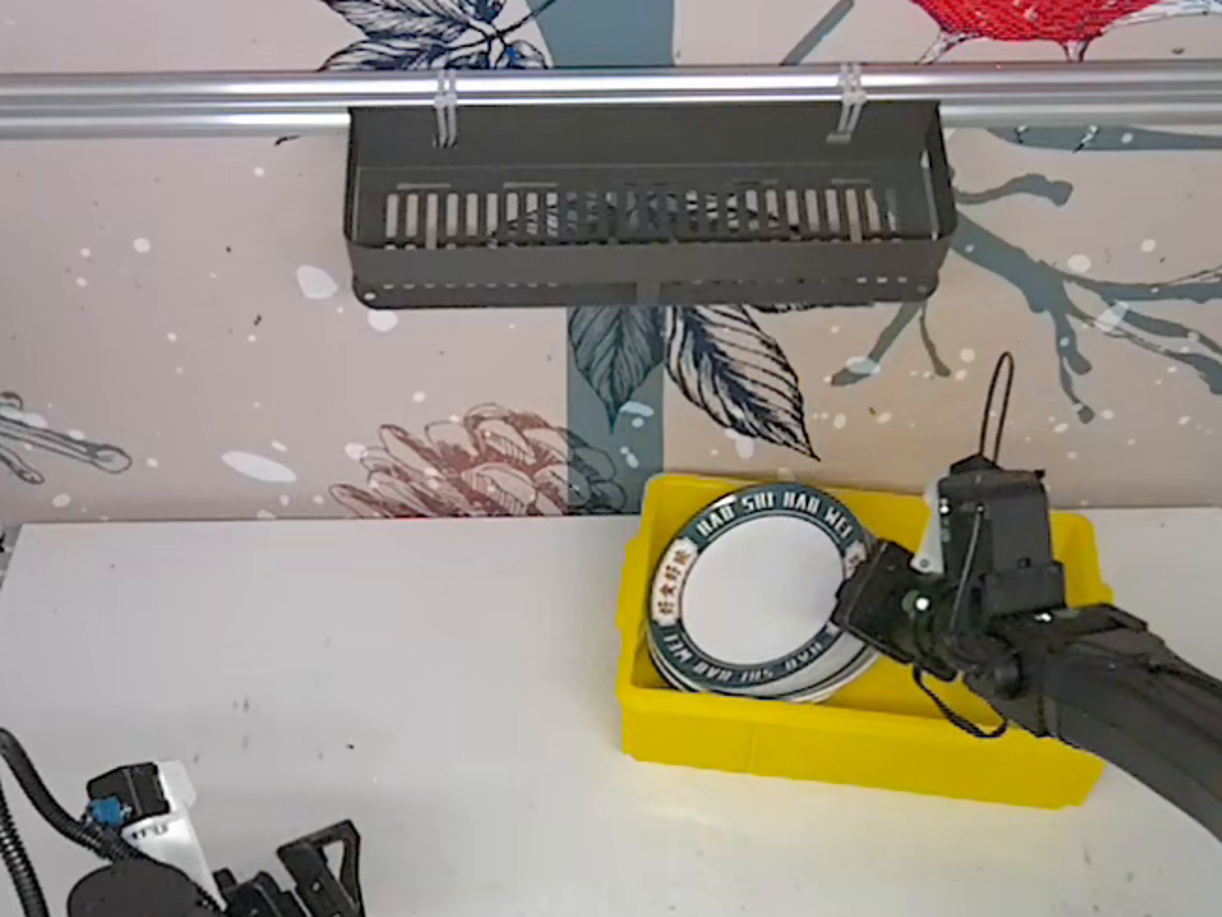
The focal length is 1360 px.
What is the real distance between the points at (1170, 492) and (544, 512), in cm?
58.7
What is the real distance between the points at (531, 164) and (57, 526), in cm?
59.7
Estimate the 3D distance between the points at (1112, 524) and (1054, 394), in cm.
14.1
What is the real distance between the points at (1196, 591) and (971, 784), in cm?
31.8
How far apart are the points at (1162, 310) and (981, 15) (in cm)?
31.4
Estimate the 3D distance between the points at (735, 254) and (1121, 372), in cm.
36.5
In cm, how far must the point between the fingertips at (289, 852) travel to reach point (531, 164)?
49.9
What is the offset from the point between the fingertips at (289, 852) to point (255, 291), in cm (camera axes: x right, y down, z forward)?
-8.4, -41.5, 28.3
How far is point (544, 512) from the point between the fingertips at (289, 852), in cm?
54.6
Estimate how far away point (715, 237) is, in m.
1.093
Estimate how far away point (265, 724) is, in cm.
110.8
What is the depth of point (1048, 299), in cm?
113.0
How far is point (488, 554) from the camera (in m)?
1.285
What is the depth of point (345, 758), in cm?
108.7
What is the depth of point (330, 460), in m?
1.243
